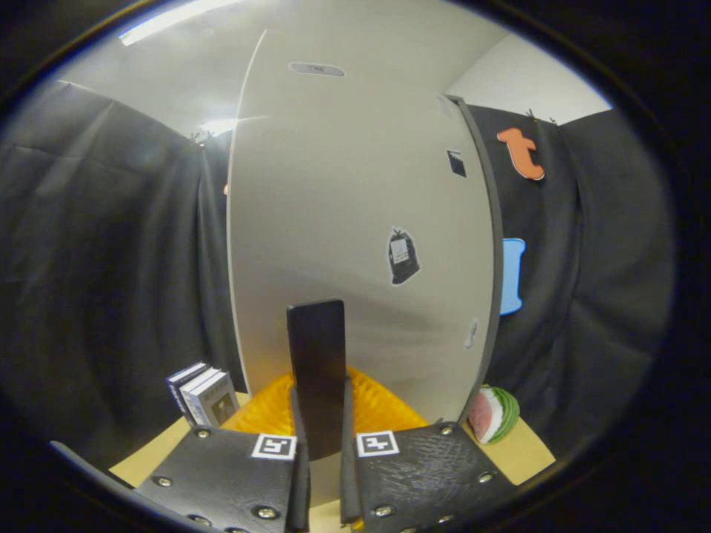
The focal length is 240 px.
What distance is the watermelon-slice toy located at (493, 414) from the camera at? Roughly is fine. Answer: The watermelon-slice toy located at (493, 414) sits about 47cm away.
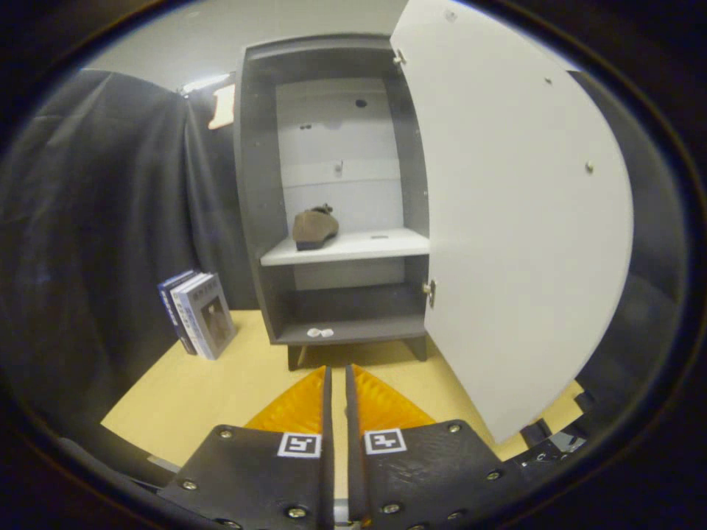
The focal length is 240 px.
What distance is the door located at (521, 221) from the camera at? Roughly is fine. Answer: The door located at (521, 221) sits about 20cm away.
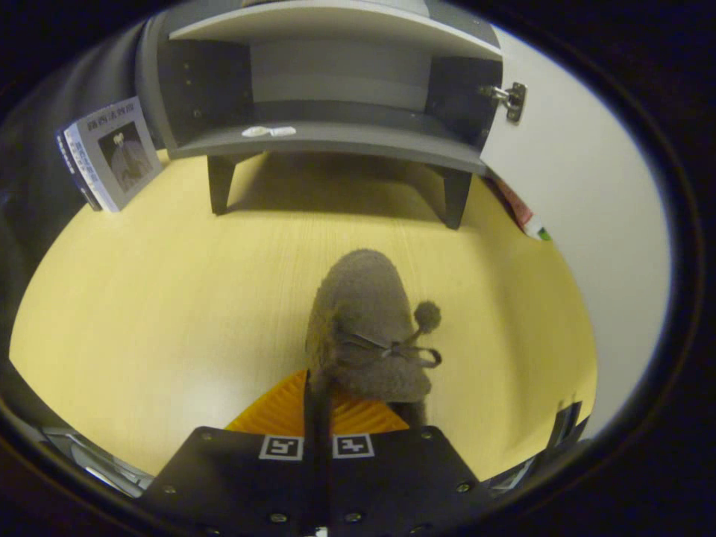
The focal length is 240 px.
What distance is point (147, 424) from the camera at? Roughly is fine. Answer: Point (147, 424) sits about 11cm away.
